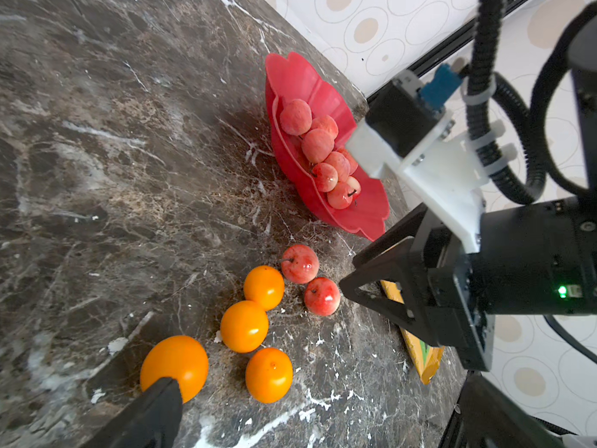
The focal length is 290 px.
Does the end effector have to travel left to line up with the small glossy fruit at column 244, row 322?
Answer:
yes
In this camera frame, is the red scalloped fruit bowl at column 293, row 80 above or below where the gripper is pointing, i.e. should it move up or down? Reply in plain English.
Answer:
To point straight at the red scalloped fruit bowl, the robot's hand shifts in its camera picture up.
What is the fingertip distance to the orange fruit at column 175, row 360? Roughly is fine. Reply in plain English.
Answer:
The distance separating the orange fruit at column 175, row 360 from the fingertips is 0.09 metres.
Which side would I find the red scalloped fruit bowl on relative to my fingers, left or right? Reply in plain English.
Answer:
To reach the red scalloped fruit bowl, the hand has to go left.
Robot, how far forward along the approach axis is the red scalloped fruit bowl from your fingertips? Roughly is fine. Reply in plain English.
Answer:
Projected onto the approach axis, the distance from the fingertips to the red scalloped fruit bowl comes to 0.36 metres.
